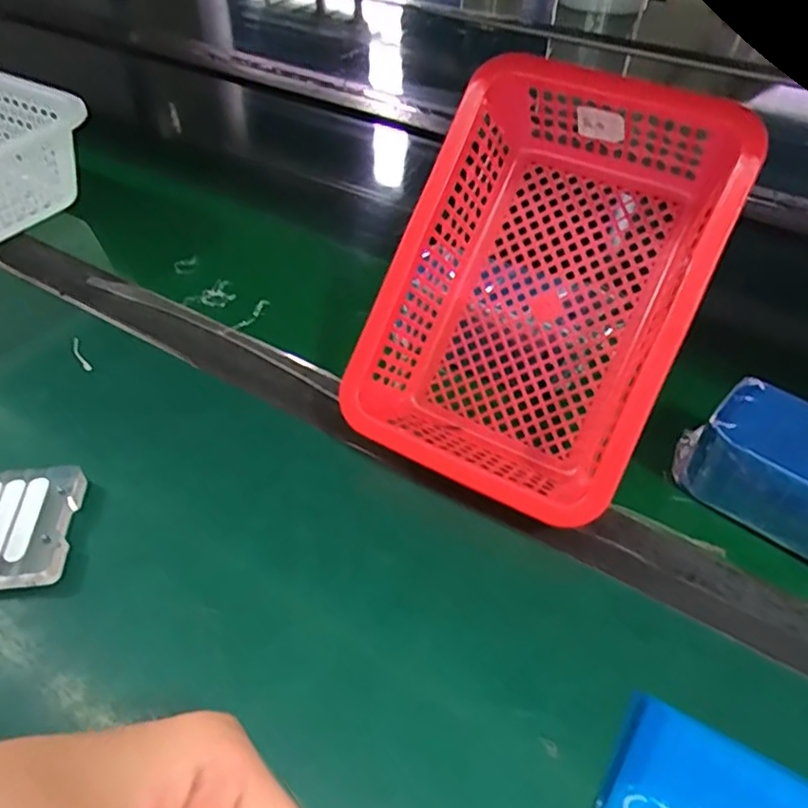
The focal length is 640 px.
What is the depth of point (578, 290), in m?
0.32
